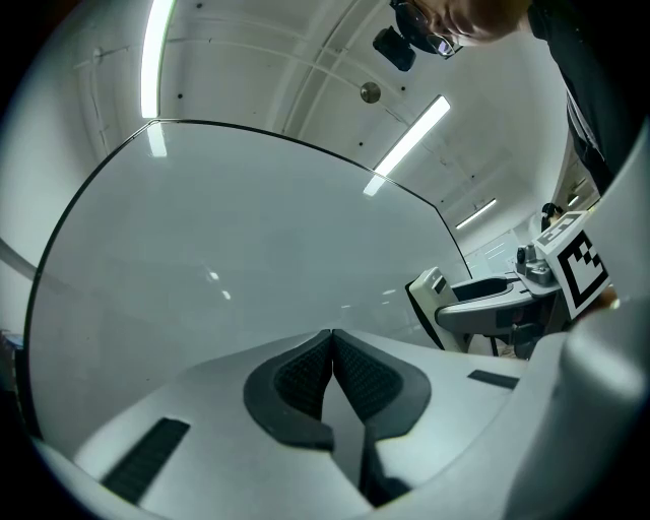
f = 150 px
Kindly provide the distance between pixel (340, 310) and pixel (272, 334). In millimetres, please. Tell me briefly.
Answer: Around 94 millimetres, point to point.
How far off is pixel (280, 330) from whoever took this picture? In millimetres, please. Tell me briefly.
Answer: Maybe 159 millimetres.
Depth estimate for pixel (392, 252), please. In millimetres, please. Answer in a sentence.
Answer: I'd say 317 millimetres.
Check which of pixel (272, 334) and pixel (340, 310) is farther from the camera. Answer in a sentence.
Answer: Pixel (340, 310) is further away.
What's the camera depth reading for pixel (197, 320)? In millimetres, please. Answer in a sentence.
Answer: It's 125 millimetres away.
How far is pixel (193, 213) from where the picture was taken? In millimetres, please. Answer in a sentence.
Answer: I'd say 169 millimetres.
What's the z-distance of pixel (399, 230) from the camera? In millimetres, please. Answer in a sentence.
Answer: Pixel (399, 230) sits about 380 millimetres away.
